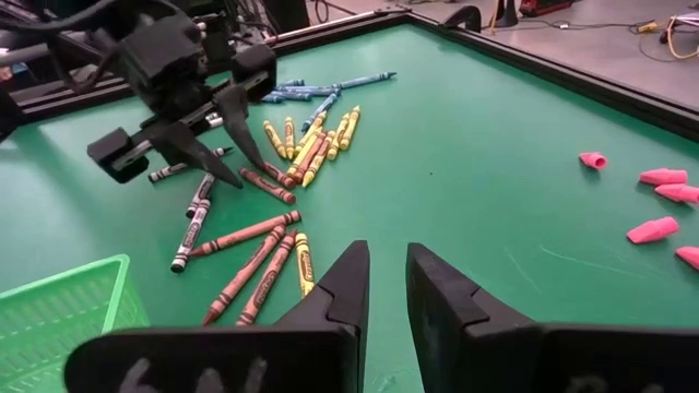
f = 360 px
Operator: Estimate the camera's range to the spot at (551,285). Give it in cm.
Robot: 22.5cm
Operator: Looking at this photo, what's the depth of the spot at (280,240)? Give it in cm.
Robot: 28.4cm
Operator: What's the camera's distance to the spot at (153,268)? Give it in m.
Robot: 0.284m
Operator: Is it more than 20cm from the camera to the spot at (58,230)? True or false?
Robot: true
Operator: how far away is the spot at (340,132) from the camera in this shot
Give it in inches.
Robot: 15.7in
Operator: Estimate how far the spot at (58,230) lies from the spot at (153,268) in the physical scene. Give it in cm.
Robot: 14.3cm
